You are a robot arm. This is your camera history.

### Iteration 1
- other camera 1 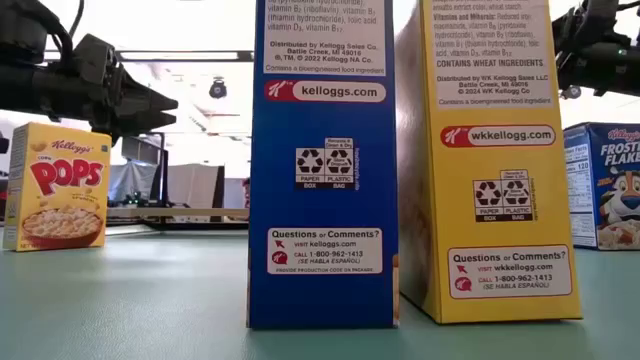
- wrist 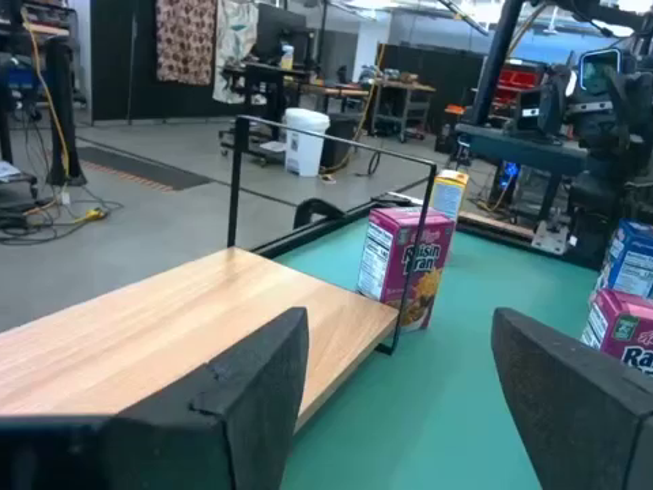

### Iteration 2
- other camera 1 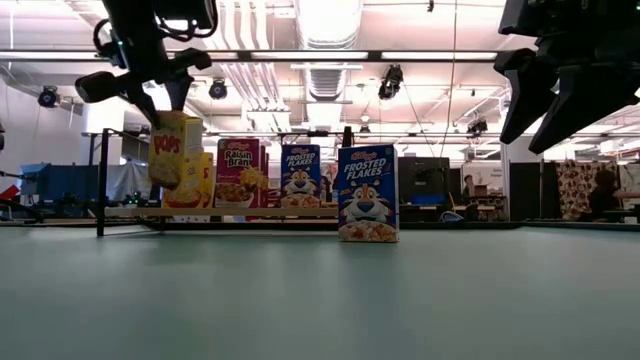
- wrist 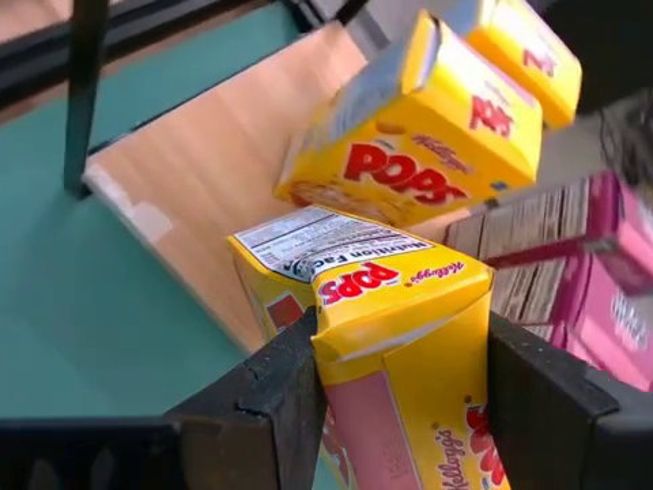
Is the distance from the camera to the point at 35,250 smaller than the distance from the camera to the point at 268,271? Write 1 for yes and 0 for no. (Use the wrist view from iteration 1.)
0
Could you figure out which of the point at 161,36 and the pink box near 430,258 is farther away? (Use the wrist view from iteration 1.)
The point at 161,36.
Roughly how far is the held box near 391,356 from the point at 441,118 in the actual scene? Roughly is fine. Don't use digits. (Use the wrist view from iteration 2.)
Eleven centimetres.
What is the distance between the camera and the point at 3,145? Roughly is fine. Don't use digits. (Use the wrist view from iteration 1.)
Three hundred seven centimetres.
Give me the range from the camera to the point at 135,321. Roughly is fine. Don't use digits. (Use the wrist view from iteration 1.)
Thirty-three centimetres.
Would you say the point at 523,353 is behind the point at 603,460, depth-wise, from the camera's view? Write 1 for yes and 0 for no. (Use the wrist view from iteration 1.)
1
